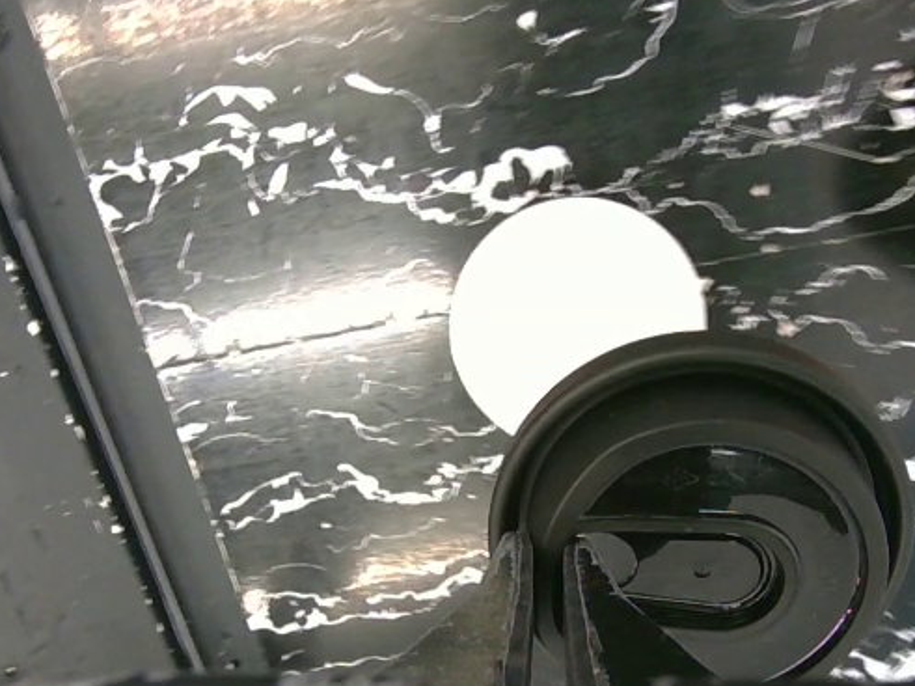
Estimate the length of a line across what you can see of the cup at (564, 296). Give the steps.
True size: about 8.6 cm
Endpoints: (452, 357), (673, 237)
Apparent size = sqrt((673 - 452)^2 + (357 - 237)^2) = 251 px
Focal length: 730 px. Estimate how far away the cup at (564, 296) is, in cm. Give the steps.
Distance = focal length * true size / apparent size = 730 * 8.6 / 251 = 25.0 cm
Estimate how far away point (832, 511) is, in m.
0.138
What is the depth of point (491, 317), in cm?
24.9
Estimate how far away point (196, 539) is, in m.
0.365
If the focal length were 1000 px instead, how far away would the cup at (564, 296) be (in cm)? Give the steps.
Distance = focal length * true size / apparent size = 1000 * 8.6 / 251 = 34.3 cm
